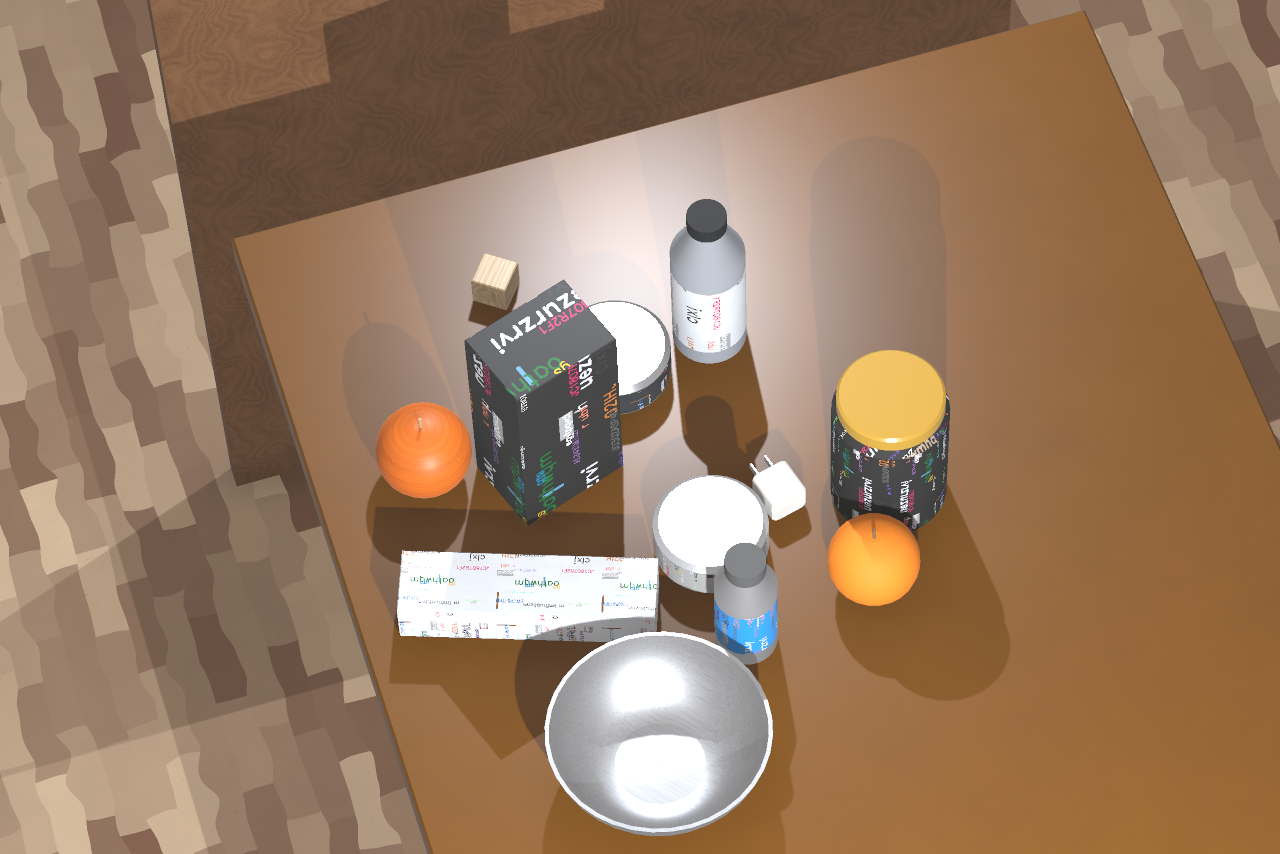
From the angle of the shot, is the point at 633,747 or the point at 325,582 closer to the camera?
the point at 633,747

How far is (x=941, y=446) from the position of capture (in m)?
3.682

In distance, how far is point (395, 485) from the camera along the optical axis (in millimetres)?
3753

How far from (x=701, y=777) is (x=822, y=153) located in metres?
0.555

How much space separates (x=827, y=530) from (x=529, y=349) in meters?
0.279

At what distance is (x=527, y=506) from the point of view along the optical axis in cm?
374.5

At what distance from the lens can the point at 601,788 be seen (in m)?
3.641

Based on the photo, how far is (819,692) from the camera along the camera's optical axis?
368.7cm

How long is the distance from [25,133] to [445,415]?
3.693 ft

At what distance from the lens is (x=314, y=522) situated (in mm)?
4522

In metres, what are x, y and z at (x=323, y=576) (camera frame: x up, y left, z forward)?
(-0.132, 0.279, 4.492)

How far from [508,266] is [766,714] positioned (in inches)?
17.56

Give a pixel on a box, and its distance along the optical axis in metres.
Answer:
[526, 596], 3.692 metres

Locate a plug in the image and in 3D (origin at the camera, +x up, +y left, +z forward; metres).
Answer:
[778, 489], at (-0.046, -0.102, 3.748)

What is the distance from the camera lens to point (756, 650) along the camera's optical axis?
3.685 metres

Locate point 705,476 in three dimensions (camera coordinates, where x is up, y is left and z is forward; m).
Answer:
(-0.036, -0.048, 3.747)

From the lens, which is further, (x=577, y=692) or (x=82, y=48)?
(x=82, y=48)

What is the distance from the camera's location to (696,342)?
3.819 metres

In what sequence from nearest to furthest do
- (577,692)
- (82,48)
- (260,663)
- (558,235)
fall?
(577,692) < (558,235) < (260,663) < (82,48)
